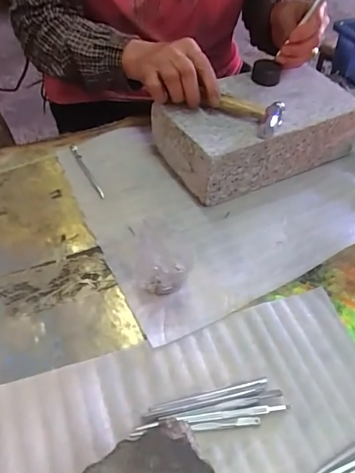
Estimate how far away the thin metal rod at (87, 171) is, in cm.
50.0
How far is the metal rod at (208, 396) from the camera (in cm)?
33.8
